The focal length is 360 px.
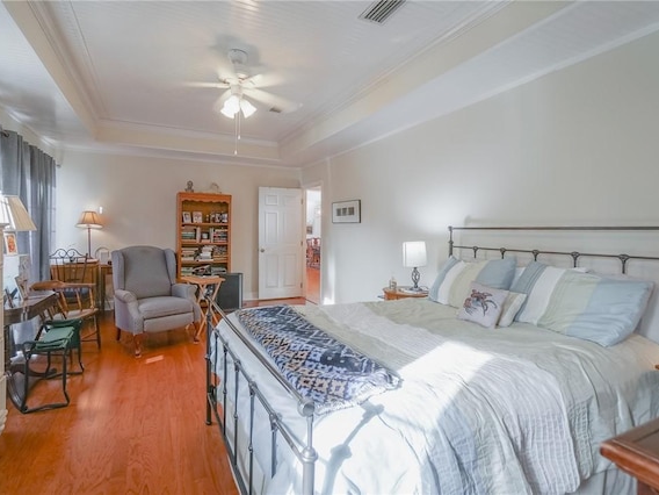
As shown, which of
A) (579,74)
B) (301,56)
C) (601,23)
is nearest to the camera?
(601,23)

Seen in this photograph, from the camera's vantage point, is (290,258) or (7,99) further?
(290,258)

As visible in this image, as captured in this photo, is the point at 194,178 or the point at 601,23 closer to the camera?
the point at 601,23

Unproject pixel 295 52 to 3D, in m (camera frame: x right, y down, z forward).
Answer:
(-0.28, -1.56, 2.84)

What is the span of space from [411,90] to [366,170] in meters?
1.70

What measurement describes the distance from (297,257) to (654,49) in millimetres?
5223

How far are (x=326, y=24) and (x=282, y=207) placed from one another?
401 centimetres

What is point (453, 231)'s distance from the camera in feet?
11.1

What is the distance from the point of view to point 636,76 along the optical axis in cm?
214

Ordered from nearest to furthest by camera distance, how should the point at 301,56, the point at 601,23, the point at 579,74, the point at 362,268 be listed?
the point at 601,23 < the point at 579,74 < the point at 301,56 < the point at 362,268

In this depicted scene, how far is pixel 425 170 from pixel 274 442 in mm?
3097

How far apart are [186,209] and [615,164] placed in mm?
5390

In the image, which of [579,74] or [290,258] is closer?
[579,74]

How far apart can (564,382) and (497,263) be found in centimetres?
117

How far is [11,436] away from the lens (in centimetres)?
210

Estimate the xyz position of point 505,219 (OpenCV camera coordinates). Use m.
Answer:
(1.39, -0.23, 2.89)

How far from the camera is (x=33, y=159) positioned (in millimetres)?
3773

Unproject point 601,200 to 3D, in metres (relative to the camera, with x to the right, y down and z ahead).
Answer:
(1.70, -0.29, 2.30)

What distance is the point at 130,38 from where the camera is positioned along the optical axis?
2.59m

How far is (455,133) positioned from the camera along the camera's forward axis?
333cm

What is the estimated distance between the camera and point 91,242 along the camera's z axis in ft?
16.8

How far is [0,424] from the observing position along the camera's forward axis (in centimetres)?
204

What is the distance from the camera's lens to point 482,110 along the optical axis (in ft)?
10.1
